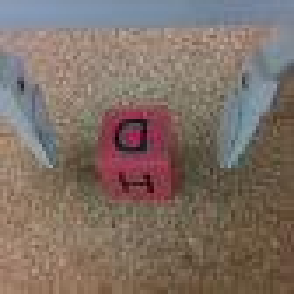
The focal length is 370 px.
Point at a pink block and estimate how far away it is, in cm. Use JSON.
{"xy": [134, 155], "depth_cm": 16.7}
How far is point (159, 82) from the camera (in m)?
0.24
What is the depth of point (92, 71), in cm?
24.8
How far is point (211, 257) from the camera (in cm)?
17.5
